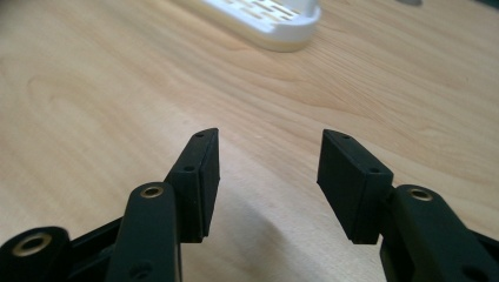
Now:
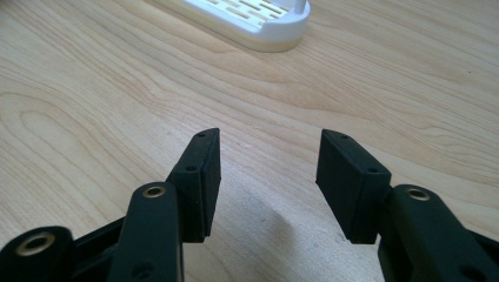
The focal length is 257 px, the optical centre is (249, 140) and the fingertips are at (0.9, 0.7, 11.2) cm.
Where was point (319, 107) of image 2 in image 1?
[325, 105]
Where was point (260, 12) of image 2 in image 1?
[273, 13]
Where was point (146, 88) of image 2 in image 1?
[165, 79]
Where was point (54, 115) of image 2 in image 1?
[79, 101]
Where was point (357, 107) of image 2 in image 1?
[360, 107]
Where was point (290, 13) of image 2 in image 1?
[300, 16]
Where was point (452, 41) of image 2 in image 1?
[452, 50]
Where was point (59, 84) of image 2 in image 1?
[84, 72]
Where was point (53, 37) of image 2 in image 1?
[80, 26]
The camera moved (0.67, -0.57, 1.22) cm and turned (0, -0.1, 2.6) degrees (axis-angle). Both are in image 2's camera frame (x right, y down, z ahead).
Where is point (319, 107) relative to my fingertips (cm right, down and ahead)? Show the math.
Match in image 1: (325, 105)
Lens distortion: small
Without the rotation = (325, 105) rotated by (0, 0.1, -2.6) degrees = (324, 102)
Disparity in x = 324 - 319 = 5 px, too small to triangulate
Estimated depth: about 17.3 cm
Right of the camera = (x - centre x) * depth / focal length = (319 - 249) * 17.3 / 257 = 4.7 cm
Down from the camera = (y - centre y) * depth / focal length = (107 - 140) * 17.3 / 257 = -2.2 cm
From the fingertips = (right, down, depth) - fingertips = (4.7, -2.2, 17.3) - (0.9, 0.7, 11.2) = (3.8, -2.9, 6.1) cm
Between the fingers? no
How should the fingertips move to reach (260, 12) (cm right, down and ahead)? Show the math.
Match in image 1: (273, 13)
Lens distortion: small
Without the rotation = (273, 13) rotated by (0, 0.1, -2.6) degrees = (268, 12)
Disparity in x = 268 - 260 = 8 px, too small to triangulate
Estimated depth: about 21.3 cm
Right of the camera: about 1.0 cm
Down from the camera: about -10.8 cm
From the fingertips = (right, down, depth) - fingertips = (1.0, -10.8, 21.3) - (0.9, 0.7, 11.2) = (0.1, -11.5, 10.1) cm
Between the fingers? no
